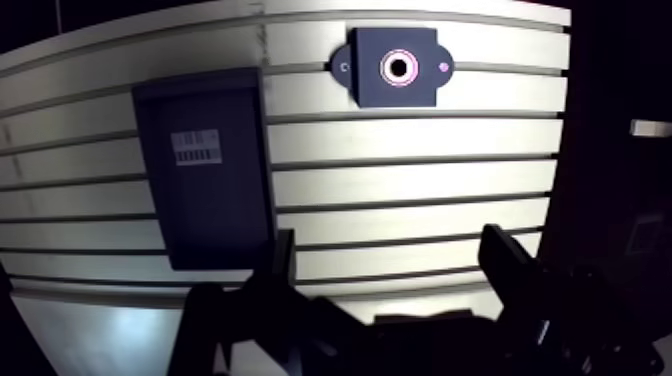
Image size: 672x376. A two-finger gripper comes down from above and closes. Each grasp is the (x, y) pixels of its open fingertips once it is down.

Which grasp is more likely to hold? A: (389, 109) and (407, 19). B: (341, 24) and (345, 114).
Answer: A

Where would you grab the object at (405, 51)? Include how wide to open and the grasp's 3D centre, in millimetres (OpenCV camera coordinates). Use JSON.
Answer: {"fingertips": [[392, 18], [393, 110]], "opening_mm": 90, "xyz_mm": [68, -120, 344]}

